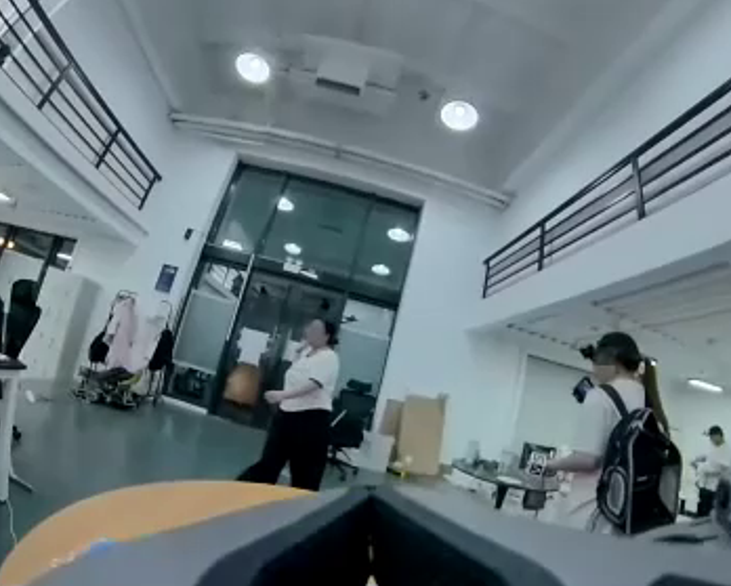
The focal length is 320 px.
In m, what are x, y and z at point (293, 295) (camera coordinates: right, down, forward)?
(-1.080, 0.022, 4.674)

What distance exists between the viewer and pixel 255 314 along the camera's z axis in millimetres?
4529

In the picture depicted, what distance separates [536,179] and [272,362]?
4611mm

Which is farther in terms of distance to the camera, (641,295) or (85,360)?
(85,360)

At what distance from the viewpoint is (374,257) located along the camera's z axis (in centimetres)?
495.1

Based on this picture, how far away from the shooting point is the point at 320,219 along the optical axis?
501.2 centimetres

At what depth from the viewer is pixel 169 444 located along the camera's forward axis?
8.289ft

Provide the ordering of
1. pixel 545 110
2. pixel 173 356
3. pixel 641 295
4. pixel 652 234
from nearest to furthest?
pixel 652 234 < pixel 641 295 < pixel 545 110 < pixel 173 356

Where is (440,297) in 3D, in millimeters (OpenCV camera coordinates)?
(1122, 54, 4697)

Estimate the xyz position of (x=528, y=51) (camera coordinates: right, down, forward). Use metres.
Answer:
(1.755, -2.737, 2.888)

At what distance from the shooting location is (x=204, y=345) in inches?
169.25

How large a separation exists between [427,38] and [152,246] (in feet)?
14.965

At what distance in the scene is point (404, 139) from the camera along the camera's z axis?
467.2 centimetres

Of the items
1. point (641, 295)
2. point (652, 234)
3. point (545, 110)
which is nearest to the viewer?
point (652, 234)

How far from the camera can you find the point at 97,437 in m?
2.063

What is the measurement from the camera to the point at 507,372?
14.887 ft

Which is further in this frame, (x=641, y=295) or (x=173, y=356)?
(x=173, y=356)

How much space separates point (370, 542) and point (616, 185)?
348.2 centimetres

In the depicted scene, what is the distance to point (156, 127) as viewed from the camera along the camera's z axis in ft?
13.585

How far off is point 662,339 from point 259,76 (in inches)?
246.43

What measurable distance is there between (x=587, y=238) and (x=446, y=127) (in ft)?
8.582

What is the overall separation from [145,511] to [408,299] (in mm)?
4300

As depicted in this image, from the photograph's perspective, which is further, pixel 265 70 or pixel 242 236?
pixel 242 236
